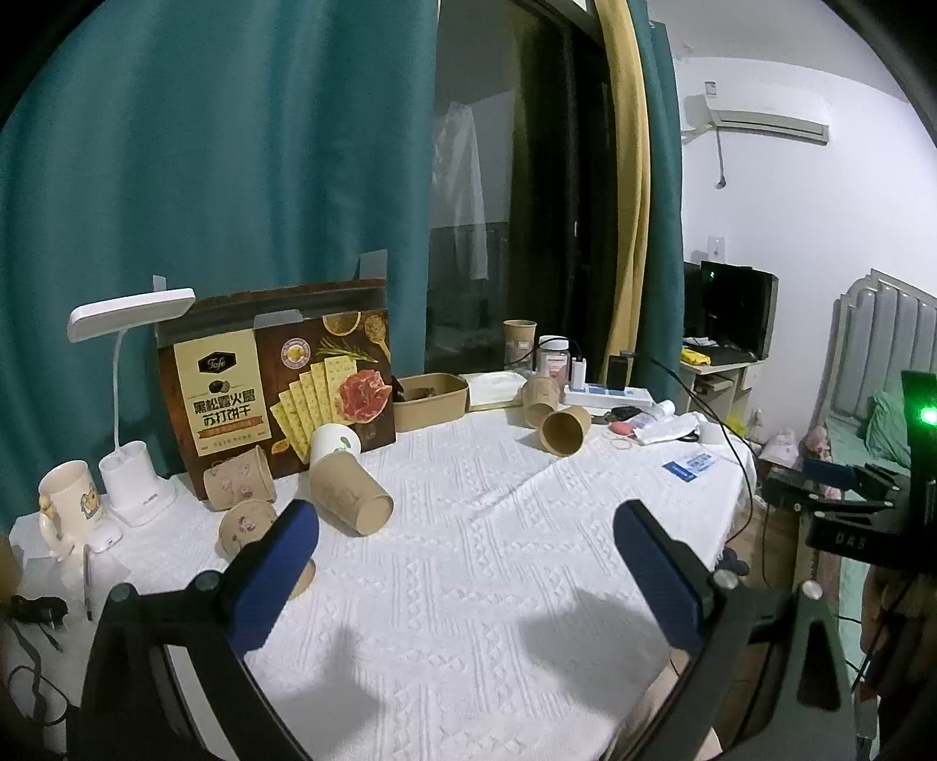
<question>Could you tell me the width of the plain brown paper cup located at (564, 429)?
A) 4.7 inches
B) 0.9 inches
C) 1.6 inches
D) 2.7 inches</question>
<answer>D</answer>
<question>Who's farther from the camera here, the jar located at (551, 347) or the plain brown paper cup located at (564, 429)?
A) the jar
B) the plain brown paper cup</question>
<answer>A</answer>
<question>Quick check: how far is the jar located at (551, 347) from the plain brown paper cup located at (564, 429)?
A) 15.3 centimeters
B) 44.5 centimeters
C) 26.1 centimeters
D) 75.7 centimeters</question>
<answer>C</answer>
